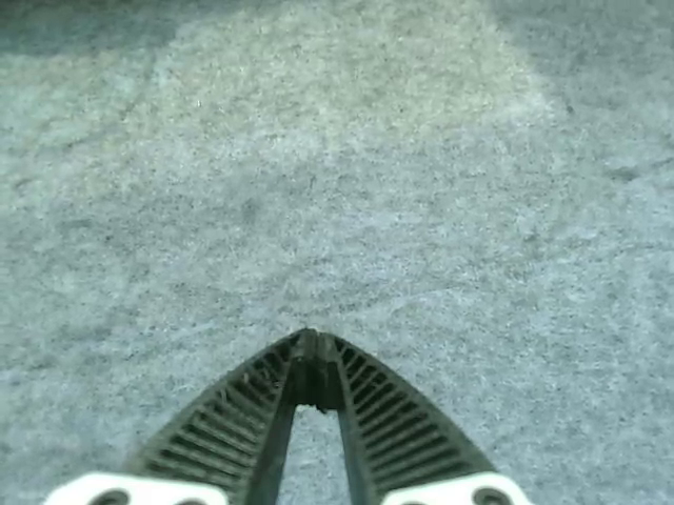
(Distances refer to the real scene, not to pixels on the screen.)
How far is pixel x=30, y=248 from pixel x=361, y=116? It's about 153 mm.
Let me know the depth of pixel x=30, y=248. 196 mm or so.
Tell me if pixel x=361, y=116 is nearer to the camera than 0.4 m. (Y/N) Y.
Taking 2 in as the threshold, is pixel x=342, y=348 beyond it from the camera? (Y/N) Y.
